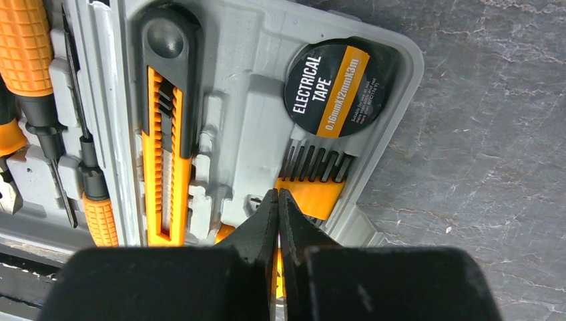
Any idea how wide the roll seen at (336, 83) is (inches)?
1.6 in

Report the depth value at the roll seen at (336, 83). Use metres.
0.119 m

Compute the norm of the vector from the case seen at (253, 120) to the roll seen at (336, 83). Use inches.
1.6 in

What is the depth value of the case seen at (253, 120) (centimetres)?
13.4 cm

